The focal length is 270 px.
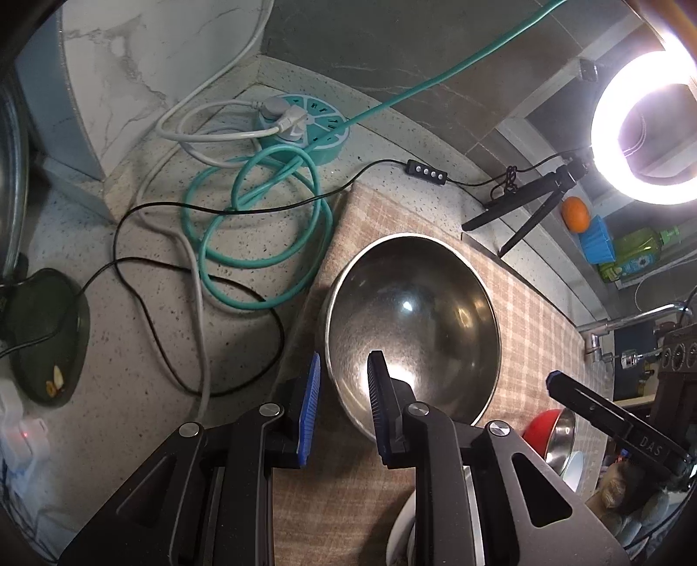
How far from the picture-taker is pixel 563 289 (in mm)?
477

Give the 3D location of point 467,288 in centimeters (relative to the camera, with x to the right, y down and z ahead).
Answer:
(9.9, 0.0, 19.8)

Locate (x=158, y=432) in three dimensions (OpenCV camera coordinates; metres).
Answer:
(-0.156, 0.121, 0.160)

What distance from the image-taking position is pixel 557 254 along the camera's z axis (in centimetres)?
43.3

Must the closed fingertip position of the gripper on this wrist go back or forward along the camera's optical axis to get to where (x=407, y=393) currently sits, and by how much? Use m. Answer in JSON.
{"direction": "back", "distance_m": 0.038}

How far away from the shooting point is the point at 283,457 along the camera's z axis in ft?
0.213

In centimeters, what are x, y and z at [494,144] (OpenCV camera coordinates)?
(25.0, -24.2, 34.7)

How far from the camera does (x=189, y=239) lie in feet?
0.702

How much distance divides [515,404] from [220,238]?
1.272 ft

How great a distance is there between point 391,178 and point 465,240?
0.454ft

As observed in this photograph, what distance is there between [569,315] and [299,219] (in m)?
0.626

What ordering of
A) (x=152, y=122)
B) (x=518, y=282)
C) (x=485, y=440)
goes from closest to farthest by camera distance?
(x=485, y=440) < (x=152, y=122) < (x=518, y=282)

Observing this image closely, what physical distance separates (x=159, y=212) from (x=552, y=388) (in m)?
0.376

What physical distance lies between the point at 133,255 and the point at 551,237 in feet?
2.164

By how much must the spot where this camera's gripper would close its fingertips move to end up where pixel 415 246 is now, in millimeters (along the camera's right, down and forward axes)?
(51, -66, 54)

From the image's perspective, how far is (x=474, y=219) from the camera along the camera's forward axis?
1.147ft

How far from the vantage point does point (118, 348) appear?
0.166 meters

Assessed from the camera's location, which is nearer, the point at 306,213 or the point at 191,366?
the point at 191,366

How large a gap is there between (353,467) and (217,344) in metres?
0.154

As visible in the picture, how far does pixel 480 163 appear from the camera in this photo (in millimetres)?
355

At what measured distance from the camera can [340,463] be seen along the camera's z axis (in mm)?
184

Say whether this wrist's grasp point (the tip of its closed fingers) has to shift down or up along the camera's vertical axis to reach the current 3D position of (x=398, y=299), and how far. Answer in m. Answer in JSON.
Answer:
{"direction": "up", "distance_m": 0.027}

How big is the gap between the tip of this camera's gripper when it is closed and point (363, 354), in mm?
50

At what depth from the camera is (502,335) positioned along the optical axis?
29.0 cm

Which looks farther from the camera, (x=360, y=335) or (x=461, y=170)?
(x=461, y=170)

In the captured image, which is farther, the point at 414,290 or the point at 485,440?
the point at 414,290

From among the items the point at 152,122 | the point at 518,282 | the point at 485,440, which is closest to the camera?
the point at 485,440
